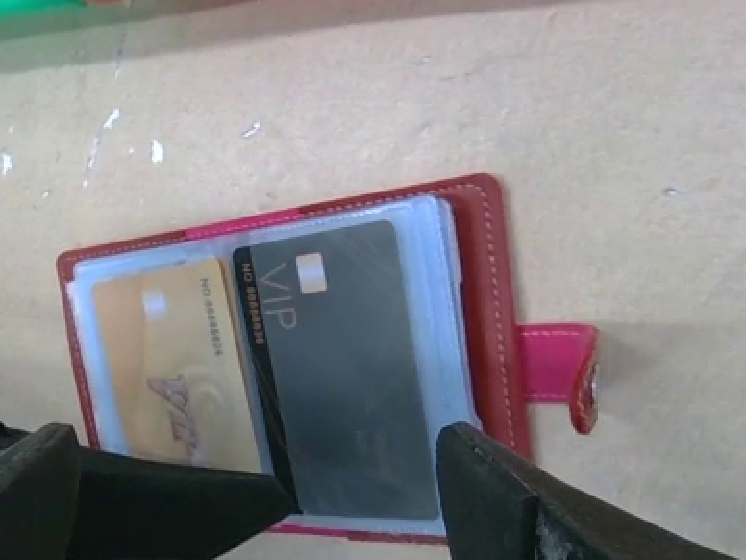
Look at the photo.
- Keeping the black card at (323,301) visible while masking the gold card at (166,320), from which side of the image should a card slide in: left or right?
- Left.
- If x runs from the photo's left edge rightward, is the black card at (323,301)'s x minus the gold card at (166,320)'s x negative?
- No.
